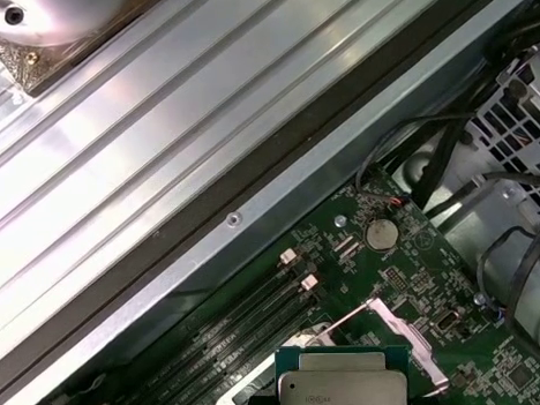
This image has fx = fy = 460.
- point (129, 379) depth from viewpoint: 29.8 cm.
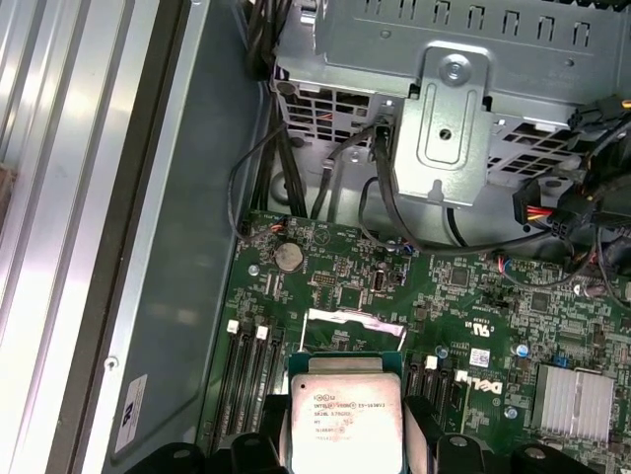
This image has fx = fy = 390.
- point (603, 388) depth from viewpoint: 26.4 cm.
